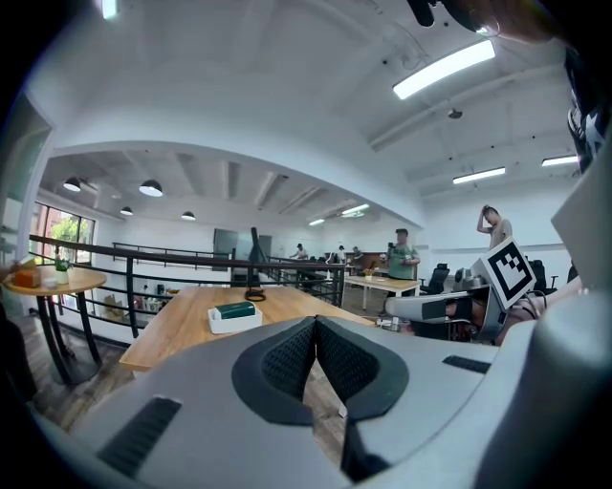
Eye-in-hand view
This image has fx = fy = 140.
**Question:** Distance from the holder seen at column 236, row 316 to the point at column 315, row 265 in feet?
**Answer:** 4.7

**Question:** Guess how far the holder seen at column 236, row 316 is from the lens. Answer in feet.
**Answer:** 1.8

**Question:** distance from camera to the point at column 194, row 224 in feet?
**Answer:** 17.1

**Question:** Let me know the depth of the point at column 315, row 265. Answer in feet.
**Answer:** 6.3

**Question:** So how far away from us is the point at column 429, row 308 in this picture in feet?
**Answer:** 0.4

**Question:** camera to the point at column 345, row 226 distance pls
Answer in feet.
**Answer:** 21.4

